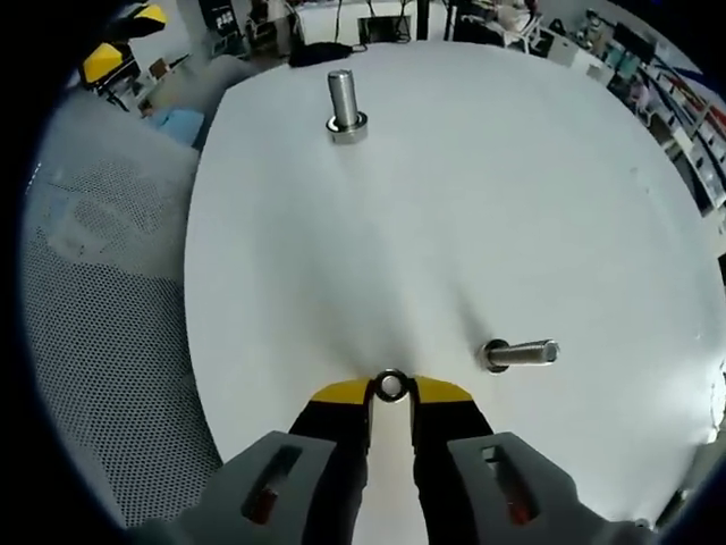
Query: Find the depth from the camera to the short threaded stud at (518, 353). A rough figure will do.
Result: approx. 9 centimetres
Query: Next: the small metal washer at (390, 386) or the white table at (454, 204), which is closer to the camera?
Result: the small metal washer
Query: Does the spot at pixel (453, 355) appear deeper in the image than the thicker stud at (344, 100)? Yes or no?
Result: no
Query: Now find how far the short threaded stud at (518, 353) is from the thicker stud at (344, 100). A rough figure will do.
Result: approx. 20 centimetres
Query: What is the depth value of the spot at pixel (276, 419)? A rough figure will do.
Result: approx. 11 centimetres
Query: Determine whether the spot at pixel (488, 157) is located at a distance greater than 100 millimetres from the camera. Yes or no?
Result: yes
